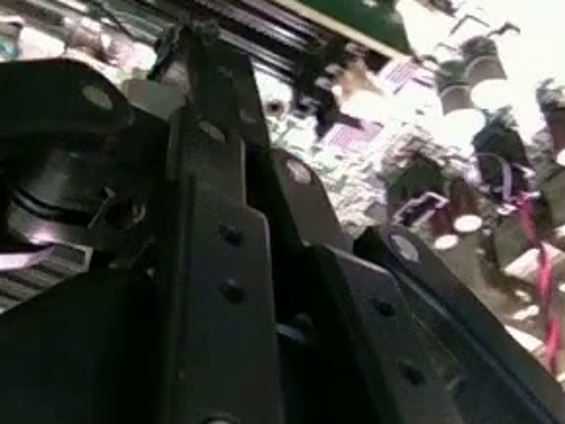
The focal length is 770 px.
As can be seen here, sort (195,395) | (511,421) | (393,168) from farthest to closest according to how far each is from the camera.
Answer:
(393,168), (511,421), (195,395)

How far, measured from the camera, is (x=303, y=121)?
0.611ft

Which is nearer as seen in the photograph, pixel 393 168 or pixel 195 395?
pixel 195 395

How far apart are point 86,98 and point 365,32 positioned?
0.048 metres

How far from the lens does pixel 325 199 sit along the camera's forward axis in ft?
0.420

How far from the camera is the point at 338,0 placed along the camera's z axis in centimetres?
12.9

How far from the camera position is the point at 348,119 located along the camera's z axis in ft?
0.534

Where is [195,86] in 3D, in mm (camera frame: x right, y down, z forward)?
(-15, -21, 131)

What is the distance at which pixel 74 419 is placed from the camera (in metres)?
0.070

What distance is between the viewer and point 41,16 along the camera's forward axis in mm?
159

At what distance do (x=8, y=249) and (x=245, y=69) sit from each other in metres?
0.061

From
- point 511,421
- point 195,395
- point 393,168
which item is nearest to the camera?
point 195,395

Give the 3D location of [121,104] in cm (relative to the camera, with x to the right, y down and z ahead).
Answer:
(-2.4, -1.6, 11.2)

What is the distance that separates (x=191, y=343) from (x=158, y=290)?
0.012 metres

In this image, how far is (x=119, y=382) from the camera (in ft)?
0.252

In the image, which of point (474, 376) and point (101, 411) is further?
point (474, 376)

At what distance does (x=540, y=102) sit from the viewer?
18.1cm

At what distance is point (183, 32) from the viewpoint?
14.8 cm

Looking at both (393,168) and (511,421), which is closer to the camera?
(511,421)

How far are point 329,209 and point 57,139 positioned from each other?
4.6 centimetres

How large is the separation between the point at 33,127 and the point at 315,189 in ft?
0.163

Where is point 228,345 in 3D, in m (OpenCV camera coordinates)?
(-0.006, 0.013, 0.078)

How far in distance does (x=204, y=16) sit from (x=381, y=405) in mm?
99
